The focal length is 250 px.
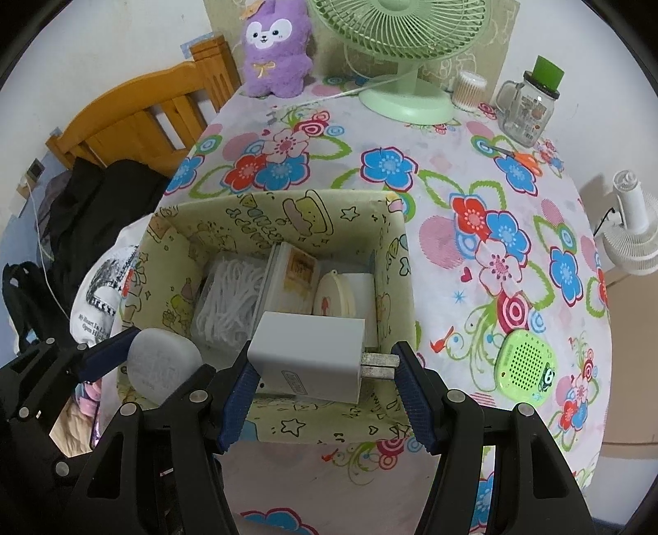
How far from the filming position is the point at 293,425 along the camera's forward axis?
11.8 centimetres

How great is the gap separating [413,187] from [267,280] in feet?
0.680

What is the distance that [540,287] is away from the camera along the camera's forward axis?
0.737 ft

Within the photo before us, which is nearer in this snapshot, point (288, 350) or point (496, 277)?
point (288, 350)

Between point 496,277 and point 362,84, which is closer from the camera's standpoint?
point 496,277

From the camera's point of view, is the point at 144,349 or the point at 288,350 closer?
the point at 288,350

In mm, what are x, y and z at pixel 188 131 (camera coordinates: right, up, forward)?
(-383, 417, 536)

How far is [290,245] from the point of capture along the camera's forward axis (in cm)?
20.3

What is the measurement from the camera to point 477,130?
324 mm

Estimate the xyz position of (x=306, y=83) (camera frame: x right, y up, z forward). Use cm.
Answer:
(-4.0, 40.1, 39.6)

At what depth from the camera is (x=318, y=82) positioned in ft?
1.297

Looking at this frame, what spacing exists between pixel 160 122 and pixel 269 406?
0.804 metres

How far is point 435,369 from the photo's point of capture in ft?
0.681

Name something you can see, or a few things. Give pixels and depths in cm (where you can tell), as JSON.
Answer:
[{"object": "purple plush", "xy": [276, 54]}, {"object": "green fan", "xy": [403, 99], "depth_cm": 32.5}, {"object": "white charger plug", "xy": [309, 350], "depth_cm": 9.3}, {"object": "box", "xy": [280, 214], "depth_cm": 17.9}, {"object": "swab tub", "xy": [469, 91], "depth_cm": 30.8}, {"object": "glass jar mug", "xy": [527, 111]}]

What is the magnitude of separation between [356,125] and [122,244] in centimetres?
56.9

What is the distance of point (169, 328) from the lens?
18.3 centimetres

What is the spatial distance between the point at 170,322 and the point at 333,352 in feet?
0.541

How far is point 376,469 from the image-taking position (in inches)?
7.02
